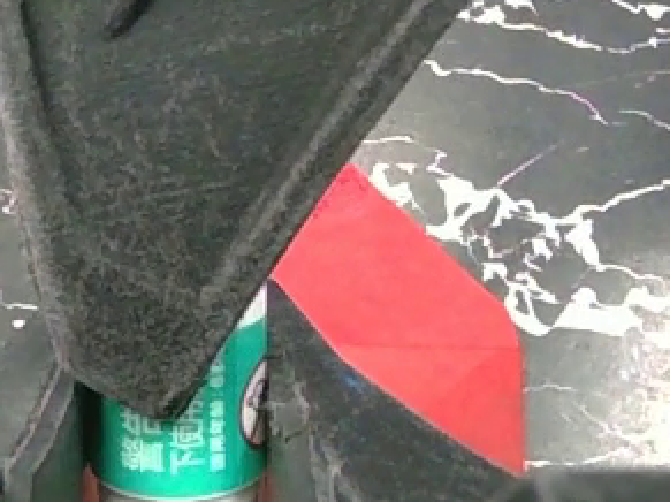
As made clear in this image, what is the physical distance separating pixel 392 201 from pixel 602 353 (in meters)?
0.10

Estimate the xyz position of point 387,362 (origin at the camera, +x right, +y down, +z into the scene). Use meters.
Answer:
(0.019, 0.044, 0.409)

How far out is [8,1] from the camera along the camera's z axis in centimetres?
7.5

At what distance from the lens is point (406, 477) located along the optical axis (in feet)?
0.26

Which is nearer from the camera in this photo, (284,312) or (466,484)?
(466,484)

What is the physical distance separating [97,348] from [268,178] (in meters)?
0.02

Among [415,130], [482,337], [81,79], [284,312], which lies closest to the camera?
[81,79]

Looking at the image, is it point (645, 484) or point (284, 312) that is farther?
point (284, 312)

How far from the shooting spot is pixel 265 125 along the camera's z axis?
0.08 metres

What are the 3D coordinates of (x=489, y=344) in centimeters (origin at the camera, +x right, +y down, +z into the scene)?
(5.9, 3.6, 41.0)

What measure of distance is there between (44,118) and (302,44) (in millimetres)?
22

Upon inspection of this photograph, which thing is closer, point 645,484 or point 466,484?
point 645,484

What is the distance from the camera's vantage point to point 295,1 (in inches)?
3.08

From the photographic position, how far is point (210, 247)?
8.3 centimetres

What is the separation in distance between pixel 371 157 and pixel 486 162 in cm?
4.8

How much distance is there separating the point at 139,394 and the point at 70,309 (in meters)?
0.01

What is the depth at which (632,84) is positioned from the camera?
0.44 metres

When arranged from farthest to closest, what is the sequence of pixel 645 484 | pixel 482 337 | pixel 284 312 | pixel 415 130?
pixel 415 130, pixel 482 337, pixel 284 312, pixel 645 484

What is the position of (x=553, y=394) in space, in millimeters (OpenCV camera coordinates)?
(83, 55, 407)

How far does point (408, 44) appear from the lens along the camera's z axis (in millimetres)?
80

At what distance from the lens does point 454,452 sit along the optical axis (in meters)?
0.09

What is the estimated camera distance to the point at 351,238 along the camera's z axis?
42.0 centimetres
